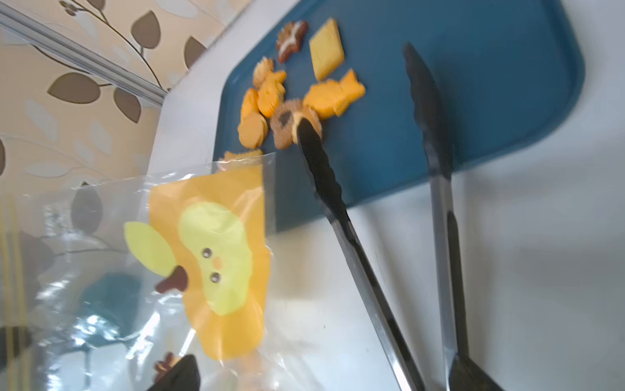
Q1. closest to cam between point <364, 224> and point <121, 100>?
A. point <364, 224> B. point <121, 100>
A1. A. point <364, 224>

Q2. Please tell me the depth of point <197, 11> as seen from the camera.
A. 47.9 inches B. 22.3 inches C. 4.8 inches D. 10.3 inches
A2. B. 22.3 inches

Q3. Which is the more distant of point <180, 354> and point <150, 68>?
A. point <180, 354> B. point <150, 68>
A3. B. point <150, 68>

Q4. Along the viewing direction, how far away is point <515, 165>?
A. 3.1 inches B. 12.1 inches C. 6.1 inches D. 24.1 inches
A4. C. 6.1 inches

Q5. What's the distance from my viewpoint to point <387, 254>?
A. 15.2 inches B. 7.5 inches
A5. B. 7.5 inches

